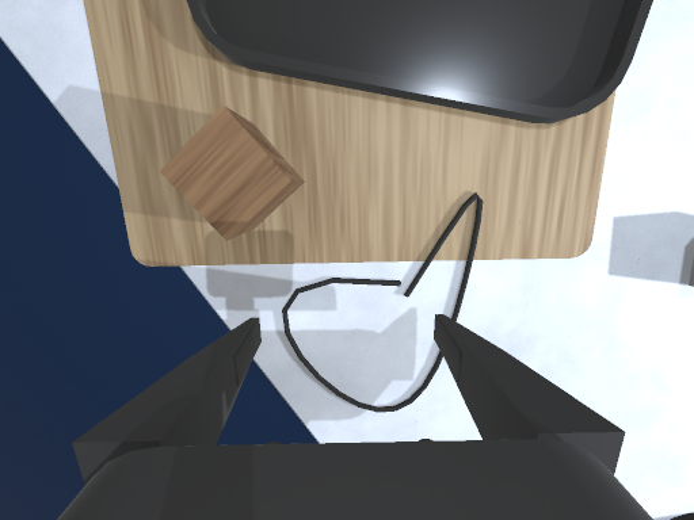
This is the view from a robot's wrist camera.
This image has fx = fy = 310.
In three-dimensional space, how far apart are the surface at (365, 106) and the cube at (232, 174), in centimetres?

Close to 7.8 cm.

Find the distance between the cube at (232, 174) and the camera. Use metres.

It's 0.133 m away.

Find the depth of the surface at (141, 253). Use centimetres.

18.3 cm.

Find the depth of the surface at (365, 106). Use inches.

6.4 in.

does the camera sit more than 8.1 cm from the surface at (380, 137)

Yep.

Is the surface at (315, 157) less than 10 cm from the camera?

Nope.

